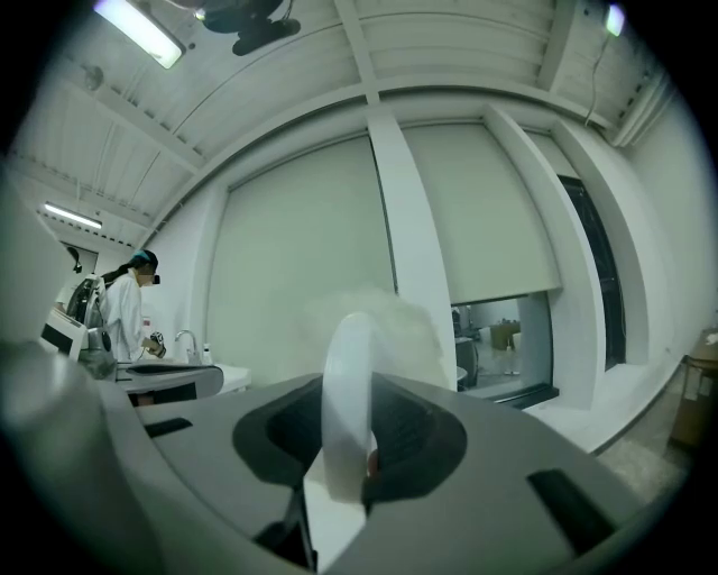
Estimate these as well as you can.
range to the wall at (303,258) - 107.1 centimeters
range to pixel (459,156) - 93.4 centimeters
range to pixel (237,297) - 115.7 centimeters
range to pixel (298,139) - 111.5 centimeters
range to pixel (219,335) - 115.1 centimeters
